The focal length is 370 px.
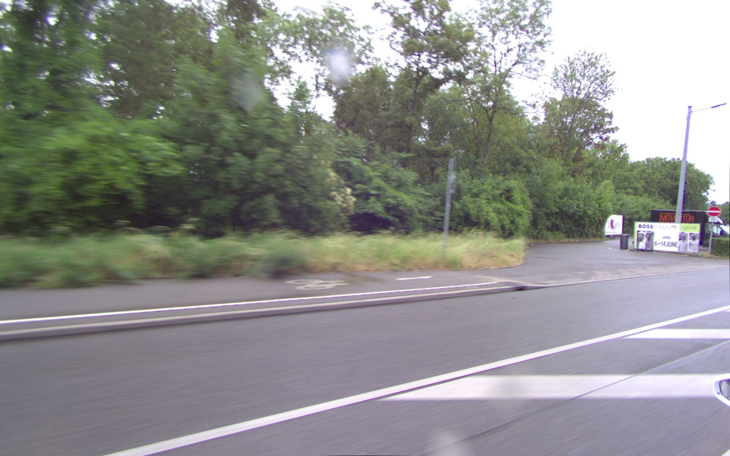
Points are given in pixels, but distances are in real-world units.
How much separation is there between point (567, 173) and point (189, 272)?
1553 inches

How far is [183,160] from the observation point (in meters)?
12.1

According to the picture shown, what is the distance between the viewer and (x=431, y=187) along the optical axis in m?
23.4

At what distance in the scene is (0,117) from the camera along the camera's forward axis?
10.2 m

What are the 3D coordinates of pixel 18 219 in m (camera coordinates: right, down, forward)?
(-9.25, -0.29, 9.90)

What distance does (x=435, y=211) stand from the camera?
23300 mm

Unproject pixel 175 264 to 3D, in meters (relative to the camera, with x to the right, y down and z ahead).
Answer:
(-4.20, 0.71, 8.17)

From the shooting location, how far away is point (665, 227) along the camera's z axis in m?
24.3

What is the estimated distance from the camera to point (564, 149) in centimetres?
4076

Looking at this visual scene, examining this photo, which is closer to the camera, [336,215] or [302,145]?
[302,145]

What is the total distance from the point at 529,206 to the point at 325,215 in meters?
23.9

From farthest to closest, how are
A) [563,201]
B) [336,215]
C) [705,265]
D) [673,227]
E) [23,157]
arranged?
[563,201], [673,227], [705,265], [336,215], [23,157]

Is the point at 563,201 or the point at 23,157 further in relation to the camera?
the point at 563,201

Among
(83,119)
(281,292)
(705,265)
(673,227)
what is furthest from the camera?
(673,227)

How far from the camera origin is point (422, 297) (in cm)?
793

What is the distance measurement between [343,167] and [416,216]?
228 inches

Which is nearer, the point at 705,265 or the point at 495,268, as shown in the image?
the point at 495,268

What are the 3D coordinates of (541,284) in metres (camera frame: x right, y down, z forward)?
(4.66, 1.38, 10.01)

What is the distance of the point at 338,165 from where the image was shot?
18210 millimetres

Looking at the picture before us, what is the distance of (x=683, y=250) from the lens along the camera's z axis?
23765mm

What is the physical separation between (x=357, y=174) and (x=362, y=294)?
1136 cm

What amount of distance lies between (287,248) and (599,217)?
41.8m

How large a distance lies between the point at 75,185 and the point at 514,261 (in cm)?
1492
